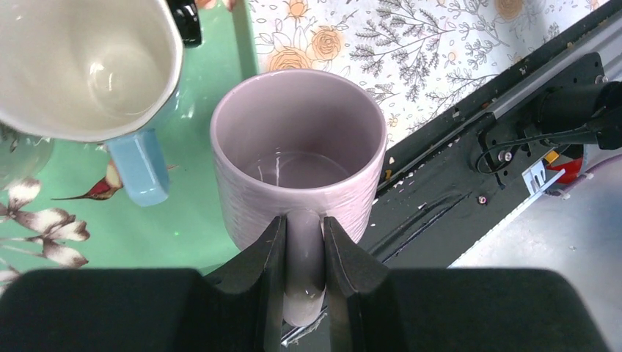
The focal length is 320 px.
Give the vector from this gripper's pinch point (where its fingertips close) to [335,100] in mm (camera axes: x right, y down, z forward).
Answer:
(16, -65, 34)

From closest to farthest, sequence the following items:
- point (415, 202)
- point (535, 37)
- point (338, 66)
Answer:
point (338, 66) < point (415, 202) < point (535, 37)

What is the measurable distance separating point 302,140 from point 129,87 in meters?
0.135

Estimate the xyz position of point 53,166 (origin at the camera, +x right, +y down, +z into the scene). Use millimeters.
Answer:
(-183, -9, 220)

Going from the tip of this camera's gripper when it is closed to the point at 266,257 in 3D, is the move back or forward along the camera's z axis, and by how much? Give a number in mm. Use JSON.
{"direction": "back", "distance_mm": 57}

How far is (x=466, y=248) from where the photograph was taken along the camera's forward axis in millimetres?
354

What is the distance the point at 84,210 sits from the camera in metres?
0.230

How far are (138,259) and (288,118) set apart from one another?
0.165m

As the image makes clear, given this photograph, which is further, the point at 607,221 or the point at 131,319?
the point at 607,221

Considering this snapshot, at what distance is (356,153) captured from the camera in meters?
0.192

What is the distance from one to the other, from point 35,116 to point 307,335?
0.270 m

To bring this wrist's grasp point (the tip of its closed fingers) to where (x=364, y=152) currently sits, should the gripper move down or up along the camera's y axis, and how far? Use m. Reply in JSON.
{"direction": "up", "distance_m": 0.035}

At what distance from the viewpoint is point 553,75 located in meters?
0.366

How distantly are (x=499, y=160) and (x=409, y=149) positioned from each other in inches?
4.38

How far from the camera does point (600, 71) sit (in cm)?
38.3

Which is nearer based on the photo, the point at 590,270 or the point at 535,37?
the point at 535,37

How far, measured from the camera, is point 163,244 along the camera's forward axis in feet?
0.823

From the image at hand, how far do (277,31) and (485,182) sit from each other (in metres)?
0.271

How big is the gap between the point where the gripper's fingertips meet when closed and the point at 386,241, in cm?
19.4

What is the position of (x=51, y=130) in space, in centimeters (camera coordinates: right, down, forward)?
(-10.7, -2.0, 12.8)

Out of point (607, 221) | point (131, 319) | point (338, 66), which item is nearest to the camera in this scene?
point (131, 319)

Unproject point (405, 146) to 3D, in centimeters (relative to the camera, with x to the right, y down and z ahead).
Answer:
(9.4, -3.4, 32.0)

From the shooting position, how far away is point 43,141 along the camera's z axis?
0.215m

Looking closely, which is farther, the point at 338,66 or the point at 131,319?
the point at 338,66

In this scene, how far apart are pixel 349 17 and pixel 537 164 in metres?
0.289

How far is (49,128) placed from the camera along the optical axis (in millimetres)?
129

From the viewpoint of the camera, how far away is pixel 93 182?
23.0cm
